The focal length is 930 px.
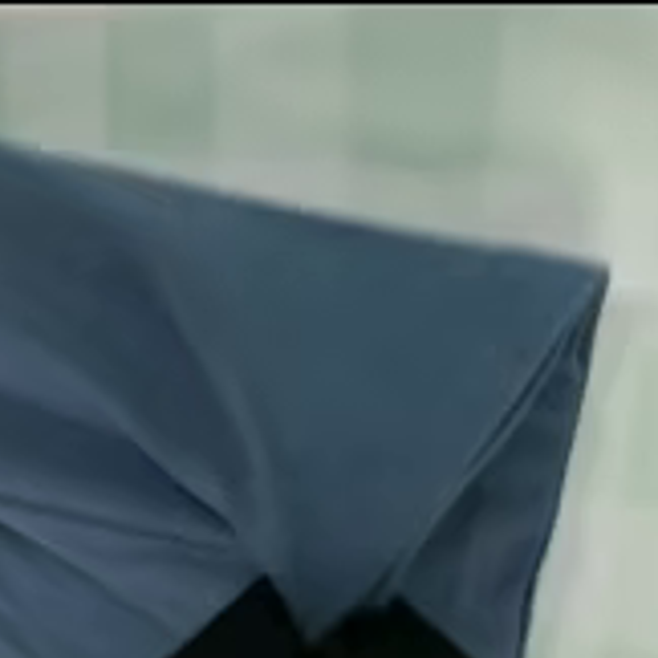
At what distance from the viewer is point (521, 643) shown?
25.3 centimetres

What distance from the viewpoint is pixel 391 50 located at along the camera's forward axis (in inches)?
9.18

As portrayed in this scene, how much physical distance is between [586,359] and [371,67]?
0.294ft

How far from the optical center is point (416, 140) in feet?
0.77

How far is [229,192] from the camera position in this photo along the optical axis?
0.861ft

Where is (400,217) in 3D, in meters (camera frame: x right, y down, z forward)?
(0.018, -0.028, 0.241)

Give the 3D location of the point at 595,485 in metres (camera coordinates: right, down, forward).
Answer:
(0.067, 0.039, 0.233)

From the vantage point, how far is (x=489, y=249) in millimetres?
232

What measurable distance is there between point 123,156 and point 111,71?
0.94 inches

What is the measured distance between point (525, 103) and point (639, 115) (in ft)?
0.08

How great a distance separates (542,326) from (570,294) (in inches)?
0.41

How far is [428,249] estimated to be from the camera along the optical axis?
0.24 metres

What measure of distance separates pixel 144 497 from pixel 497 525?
10.5 centimetres

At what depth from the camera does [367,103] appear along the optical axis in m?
0.24

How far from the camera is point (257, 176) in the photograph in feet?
0.85

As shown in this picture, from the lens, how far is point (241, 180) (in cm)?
26.1

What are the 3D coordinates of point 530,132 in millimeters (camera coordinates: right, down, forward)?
(47, -46, 222)

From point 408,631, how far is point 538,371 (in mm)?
101
